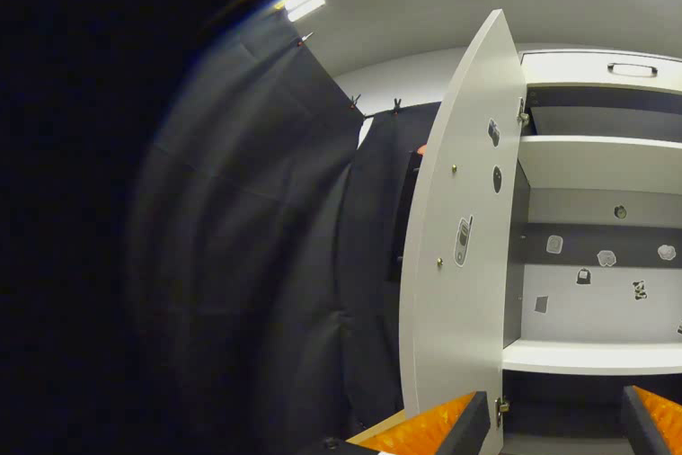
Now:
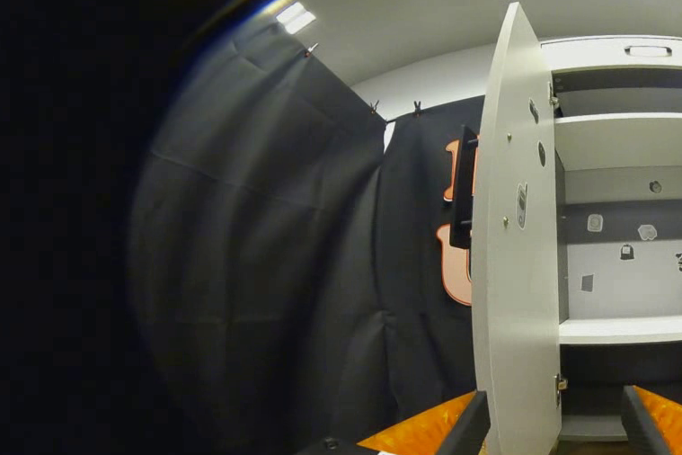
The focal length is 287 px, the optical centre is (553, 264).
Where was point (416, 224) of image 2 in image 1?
[379, 224]
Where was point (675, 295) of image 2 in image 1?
[628, 324]
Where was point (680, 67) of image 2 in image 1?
[663, 90]
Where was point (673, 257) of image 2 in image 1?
[630, 285]
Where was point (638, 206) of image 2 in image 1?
[600, 230]
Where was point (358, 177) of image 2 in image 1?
[328, 173]
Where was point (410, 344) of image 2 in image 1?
[364, 347]
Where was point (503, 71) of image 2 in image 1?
[462, 86]
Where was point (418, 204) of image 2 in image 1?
[382, 204]
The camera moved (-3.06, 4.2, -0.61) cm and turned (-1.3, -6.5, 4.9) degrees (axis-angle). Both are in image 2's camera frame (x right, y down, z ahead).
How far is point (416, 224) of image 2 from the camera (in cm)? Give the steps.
Match in image 1: (379, 224)
Lens distortion: too large to triangulate
Estimated depth ≈ 105.1 cm
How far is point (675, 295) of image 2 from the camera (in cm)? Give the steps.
Match in image 1: (628, 324)
Lens distortion: too large to triangulate
Estimated depth ≈ 70.5 cm
